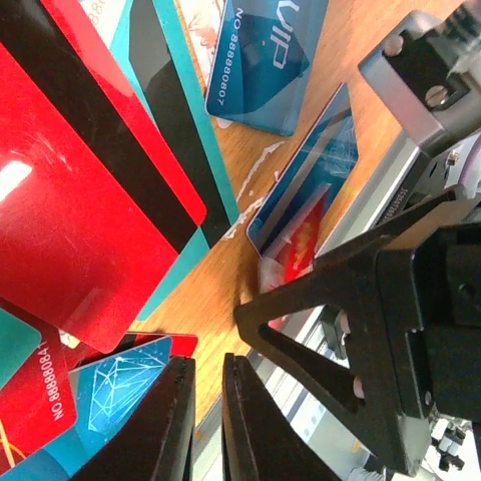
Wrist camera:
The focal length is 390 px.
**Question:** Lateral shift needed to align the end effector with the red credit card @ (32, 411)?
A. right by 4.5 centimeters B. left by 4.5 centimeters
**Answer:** B

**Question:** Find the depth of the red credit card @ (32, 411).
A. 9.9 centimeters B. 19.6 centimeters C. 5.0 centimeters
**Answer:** A

